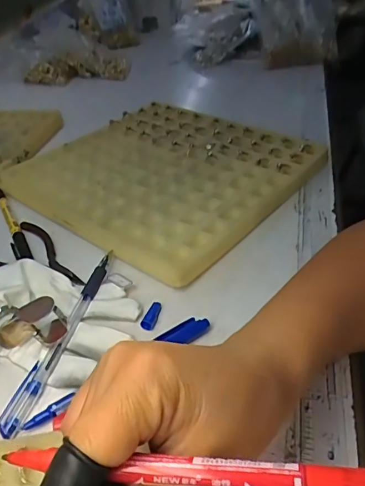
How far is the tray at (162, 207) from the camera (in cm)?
46.7
